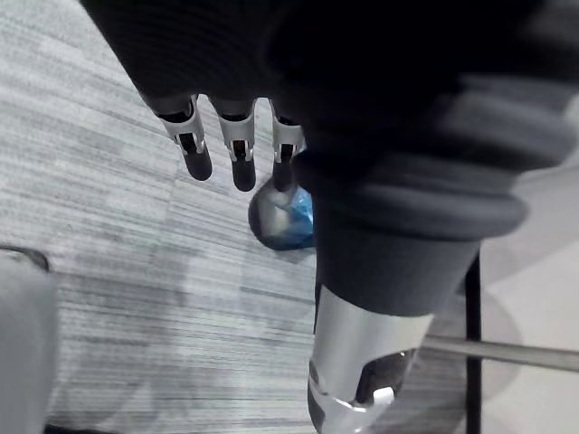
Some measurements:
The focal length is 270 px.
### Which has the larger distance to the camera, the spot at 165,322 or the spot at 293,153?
The spot at 165,322

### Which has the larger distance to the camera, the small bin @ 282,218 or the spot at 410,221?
The small bin @ 282,218

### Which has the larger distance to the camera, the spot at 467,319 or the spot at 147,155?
The spot at 467,319

